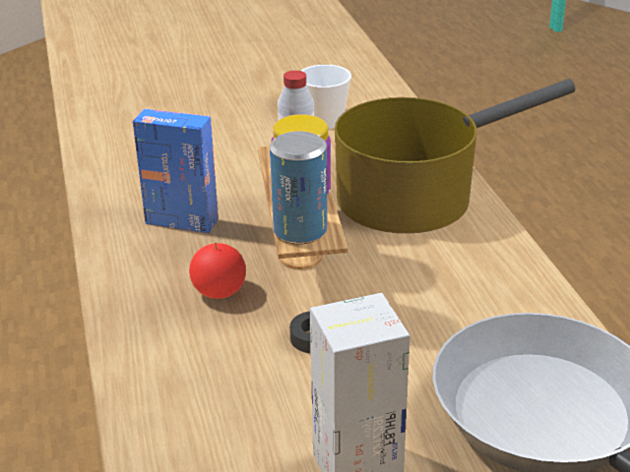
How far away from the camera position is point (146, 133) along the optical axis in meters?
1.387

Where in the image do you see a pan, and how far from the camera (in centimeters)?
[538,392], 115.9 centimeters

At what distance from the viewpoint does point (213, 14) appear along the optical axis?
2148mm

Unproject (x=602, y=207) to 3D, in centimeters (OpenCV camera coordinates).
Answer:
(87.7, -8.5, 315.4)

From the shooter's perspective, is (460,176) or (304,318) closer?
(304,318)

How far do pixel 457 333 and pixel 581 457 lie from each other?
19.7 cm

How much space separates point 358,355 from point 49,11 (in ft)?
4.887

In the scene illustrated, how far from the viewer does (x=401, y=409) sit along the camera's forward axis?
0.996 meters

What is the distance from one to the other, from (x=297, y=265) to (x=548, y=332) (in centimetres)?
34.4

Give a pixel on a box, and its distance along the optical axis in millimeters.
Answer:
(176, 169), 1405 millimeters

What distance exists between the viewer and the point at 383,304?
3.239ft

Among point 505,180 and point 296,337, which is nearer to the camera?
point 296,337

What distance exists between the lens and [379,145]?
1.576 m

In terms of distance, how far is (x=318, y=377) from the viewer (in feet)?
3.293

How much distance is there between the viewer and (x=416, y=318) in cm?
128.2

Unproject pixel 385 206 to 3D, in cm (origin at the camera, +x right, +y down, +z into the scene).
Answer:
(9.7, -4.1, 142.2)

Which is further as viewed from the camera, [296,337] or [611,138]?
[611,138]

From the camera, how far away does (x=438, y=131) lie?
1549 millimetres

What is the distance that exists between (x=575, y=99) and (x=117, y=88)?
233.7 centimetres
